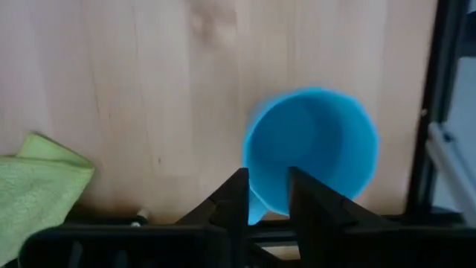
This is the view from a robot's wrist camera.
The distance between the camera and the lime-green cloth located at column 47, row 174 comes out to 9 inches.
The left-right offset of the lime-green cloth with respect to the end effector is 8 inches left.
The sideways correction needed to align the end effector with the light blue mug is 2 inches right.
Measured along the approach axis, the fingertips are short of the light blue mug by 5 inches.
